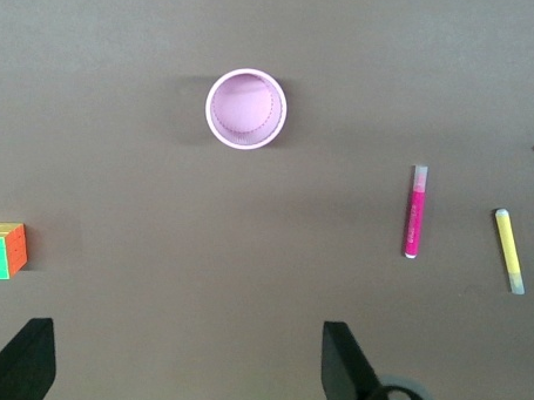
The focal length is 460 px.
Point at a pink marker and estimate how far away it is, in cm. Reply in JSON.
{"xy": [420, 171], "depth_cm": 61.2}
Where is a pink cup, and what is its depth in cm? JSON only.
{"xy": [245, 102], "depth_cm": 59.1}
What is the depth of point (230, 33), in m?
0.579
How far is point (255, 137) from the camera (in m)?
0.553
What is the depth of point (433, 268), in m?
0.646
